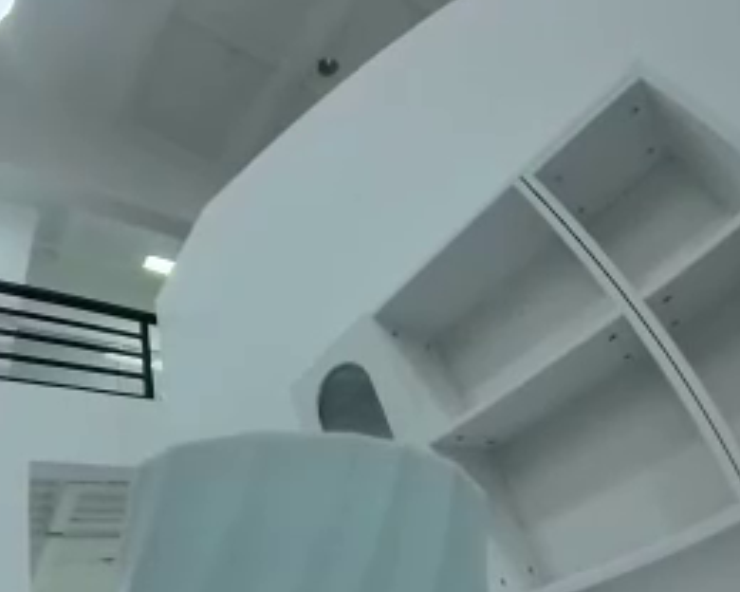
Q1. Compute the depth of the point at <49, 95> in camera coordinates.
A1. 296.1cm

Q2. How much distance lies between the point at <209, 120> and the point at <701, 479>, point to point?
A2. 415.8cm

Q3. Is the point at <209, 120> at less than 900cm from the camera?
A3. Yes

